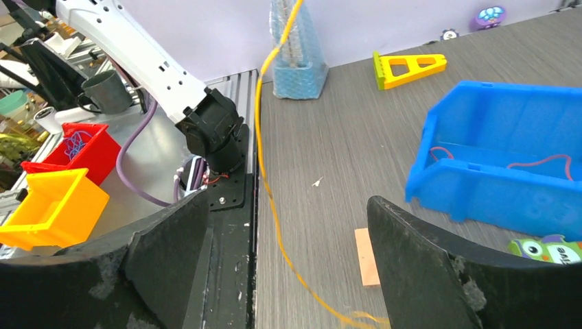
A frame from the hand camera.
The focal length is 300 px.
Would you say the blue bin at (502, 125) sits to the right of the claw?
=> yes
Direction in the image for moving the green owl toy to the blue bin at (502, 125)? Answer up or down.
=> up
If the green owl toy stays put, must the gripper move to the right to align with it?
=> yes
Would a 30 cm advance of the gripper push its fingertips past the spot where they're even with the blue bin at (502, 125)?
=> yes
